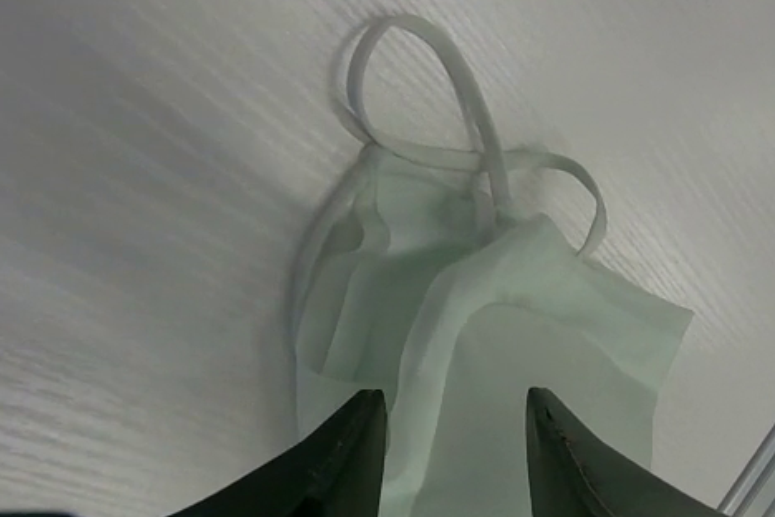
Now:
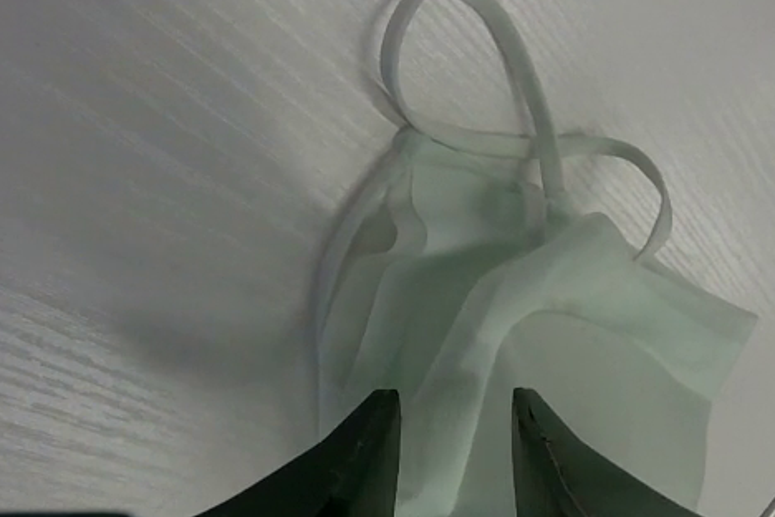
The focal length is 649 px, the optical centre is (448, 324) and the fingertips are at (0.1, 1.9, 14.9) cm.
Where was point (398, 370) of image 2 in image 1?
[369, 358]
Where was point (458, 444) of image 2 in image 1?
[424, 425]
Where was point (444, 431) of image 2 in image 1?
[413, 413]
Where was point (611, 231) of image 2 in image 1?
[552, 228]
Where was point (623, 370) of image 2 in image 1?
[573, 363]
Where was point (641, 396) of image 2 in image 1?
[591, 388]
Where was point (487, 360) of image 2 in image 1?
[448, 348]
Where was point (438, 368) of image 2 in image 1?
[406, 357]
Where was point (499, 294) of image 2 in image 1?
[456, 287]
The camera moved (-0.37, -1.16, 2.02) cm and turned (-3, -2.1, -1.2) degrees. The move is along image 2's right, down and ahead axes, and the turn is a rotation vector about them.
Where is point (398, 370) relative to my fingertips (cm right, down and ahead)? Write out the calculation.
Match in image 1: (369, 358)
Lens distortion: small
With the camera's turn undone = (369, 358) rotated by (3, 2.1, 1.2) degrees = (393, 323)
Shift in y = 323 - 370 = -47 px
Pixels from centre = 323 - 324 = -1 px
Depth = (focal length * move down - pixels from centre * move ahead) / shift = (649 * (-1.16) - (-1) * 2.02) / (-47) = (-752.84 - (-2.02)) / (-47) = -750.82 / (-47) = 16.0 cm
Right of the camera = (x - centre x) * depth / focal length = (398 - 448) * 16.0 / 649 = -1.2 cm
Down from the camera = (y - centre y) * depth / focal length = (370 - 324) * 16.0 / 649 = 1.1 cm
Offset = (right, down, depth) - fingertips = (-1.2, 1.1, 16.0) - (0.1, 1.9, 14.9) = (-1.3, -0.8, 1.1) cm
Between the fingers? maybe
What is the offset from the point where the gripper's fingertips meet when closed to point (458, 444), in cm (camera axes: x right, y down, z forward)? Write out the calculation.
Match in image 1: (424, 425)
Lens distortion: small
With the camera's turn undone = (424, 425) rotated by (3, 2.1, 1.2) degrees = (446, 390)
Shift in y = 390 - 444 = -54 px
Pixels from centre = 390 - 324 = 66 px
Depth = (focal length * move down - pixels from centre * move ahead) / shift = (649 * (-1.16) - 66 * 2.02) / (-54) = (-752.84 - 133.32) / (-54) = -886.16 / (-54) = 16.4 cm
Right of the camera = (x - centre x) * depth / focal length = (458 - 448) * 16.4 / 649 = 0.3 cm
Down from the camera = (y - centre y) * depth / focal length = (444 - 324) * 16.4 / 649 = 3.0 cm
Offset = (right, down, depth) - fingertips = (0.3, 3.0, 16.4) - (0.1, 1.9, 14.9) = (0.2, 1.1, 1.5) cm
Between the fingers? no
